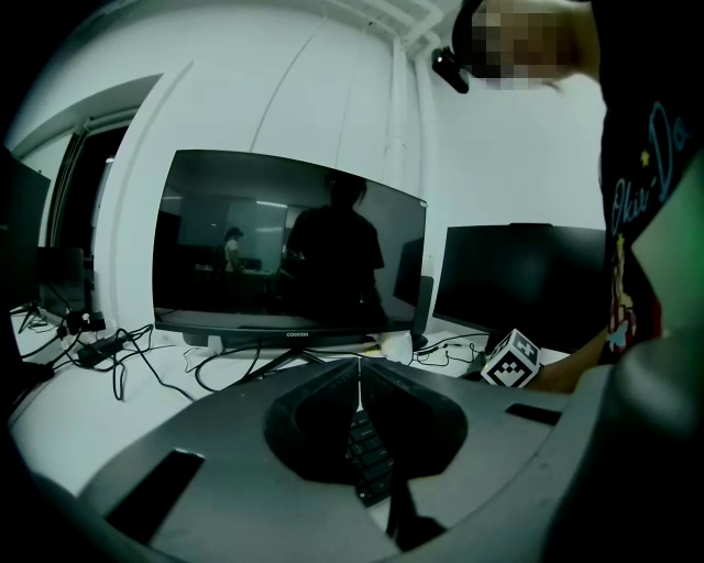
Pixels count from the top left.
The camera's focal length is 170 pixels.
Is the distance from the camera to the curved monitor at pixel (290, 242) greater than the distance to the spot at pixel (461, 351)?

No

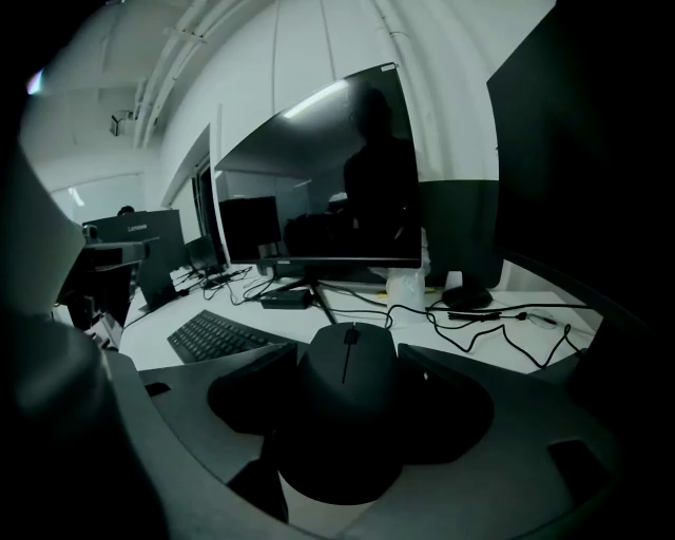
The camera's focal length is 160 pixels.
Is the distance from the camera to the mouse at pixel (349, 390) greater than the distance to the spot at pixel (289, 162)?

No

